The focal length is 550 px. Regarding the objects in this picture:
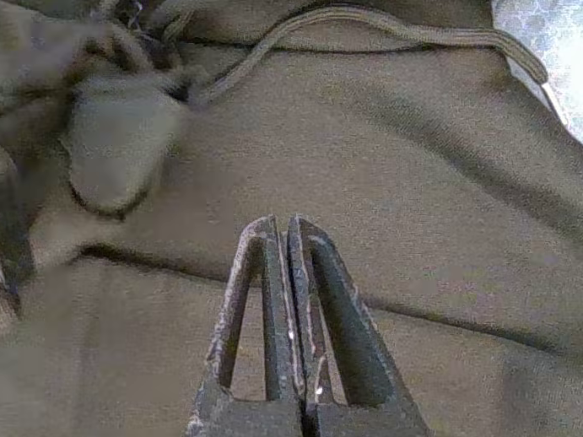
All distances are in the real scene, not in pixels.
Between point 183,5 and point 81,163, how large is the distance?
0.239 ft

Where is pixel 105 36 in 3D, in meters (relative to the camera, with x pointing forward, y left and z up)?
(0.211, 0.074, 0.072)

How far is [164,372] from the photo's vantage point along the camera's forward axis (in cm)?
23.6

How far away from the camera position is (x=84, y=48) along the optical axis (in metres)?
0.206

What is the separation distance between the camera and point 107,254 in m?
0.240

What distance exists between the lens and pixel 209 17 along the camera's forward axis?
8.79 inches

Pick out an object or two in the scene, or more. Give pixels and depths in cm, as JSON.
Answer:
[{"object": "drawstring", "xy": [370, 18], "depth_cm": 20.7}]

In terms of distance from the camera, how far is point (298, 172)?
22.7 centimetres

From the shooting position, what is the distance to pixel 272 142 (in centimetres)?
22.6

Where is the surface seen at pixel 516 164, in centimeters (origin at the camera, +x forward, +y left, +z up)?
(20.3, -8.0, 1.9)

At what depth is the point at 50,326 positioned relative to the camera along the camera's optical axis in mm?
241

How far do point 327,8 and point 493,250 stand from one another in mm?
112

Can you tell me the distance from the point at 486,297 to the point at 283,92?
0.114 meters

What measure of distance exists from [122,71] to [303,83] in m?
0.072

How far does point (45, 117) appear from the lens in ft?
0.652
